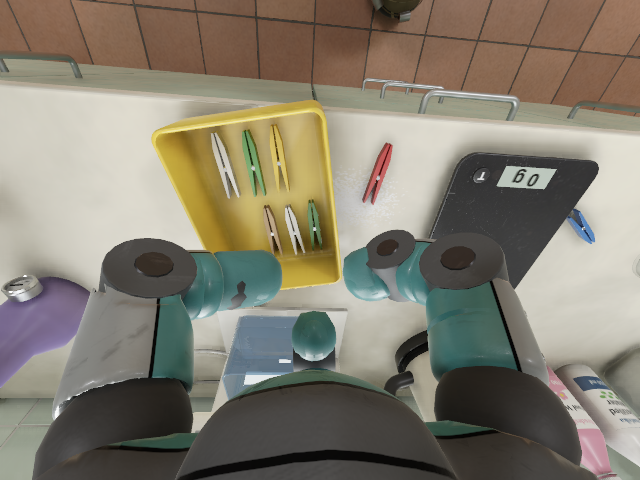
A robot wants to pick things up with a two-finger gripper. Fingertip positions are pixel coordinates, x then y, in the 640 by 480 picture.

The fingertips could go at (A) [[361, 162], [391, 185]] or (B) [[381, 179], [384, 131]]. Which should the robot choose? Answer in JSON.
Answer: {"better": "A", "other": "finger_hits_object"}

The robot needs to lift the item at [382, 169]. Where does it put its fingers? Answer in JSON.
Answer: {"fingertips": [[362, 171], [391, 177]]}

